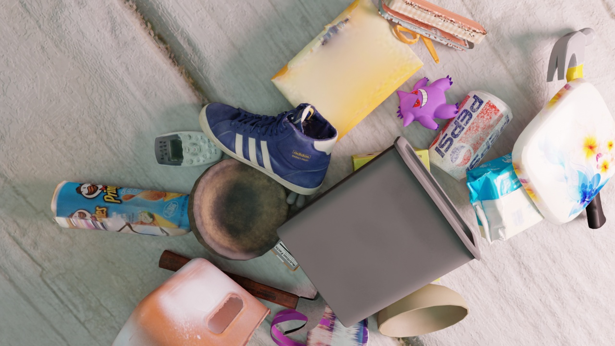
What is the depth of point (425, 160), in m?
0.692
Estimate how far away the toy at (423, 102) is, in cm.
71.6
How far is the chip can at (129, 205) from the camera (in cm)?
74.0
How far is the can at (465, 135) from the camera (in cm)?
71.2
